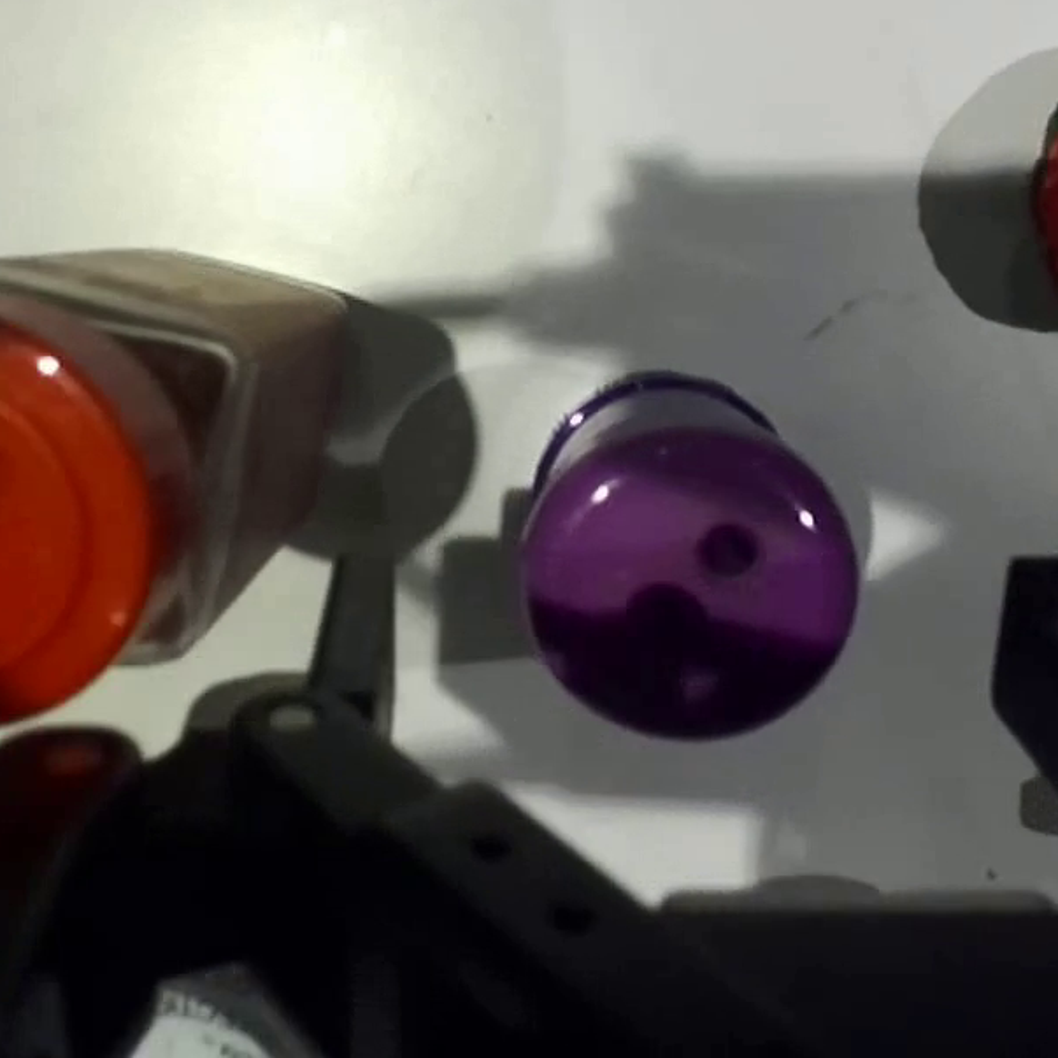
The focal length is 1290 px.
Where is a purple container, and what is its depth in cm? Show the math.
Pixel: (686, 569)
Edges: (559, 681), (795, 453)
Size in pixels = √((795 − 559)² + (681 − 453)²) = 328 px
Real size ≈ 4.4 cm
Distance = focal length × real size ÷ size in pixels = 1290 × 4.4 ÷ 328 = 17.3 cm
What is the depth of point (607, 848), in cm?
24.3
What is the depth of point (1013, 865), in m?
0.24
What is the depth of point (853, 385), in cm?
22.3
